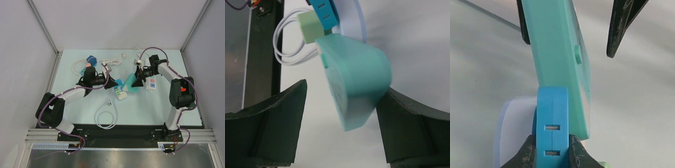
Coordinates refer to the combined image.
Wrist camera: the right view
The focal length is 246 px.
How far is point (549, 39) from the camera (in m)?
0.168
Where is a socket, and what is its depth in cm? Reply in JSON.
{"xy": [557, 42], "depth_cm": 16.8}
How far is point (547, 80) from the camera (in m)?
0.173
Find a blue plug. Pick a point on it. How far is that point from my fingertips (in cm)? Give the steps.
Where the fingertips would meet: pixel (553, 141), depth ≈ 14.9 cm
Blue plug: pixel (553, 142), depth ≈ 12.5 cm
Ahead = object depth - fingertip depth = 12.5 - 14.9 = -2.4 cm
Right of the fingertips ≈ 0.1 cm
Down from the fingertips ≈ -0.3 cm
Distance = sqrt(ahead^2 + right^2 + down^2) = sqrt((-2.4)^2 + 0.1^2 + (-0.3)^2) = 2.4 cm
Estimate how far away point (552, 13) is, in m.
0.165
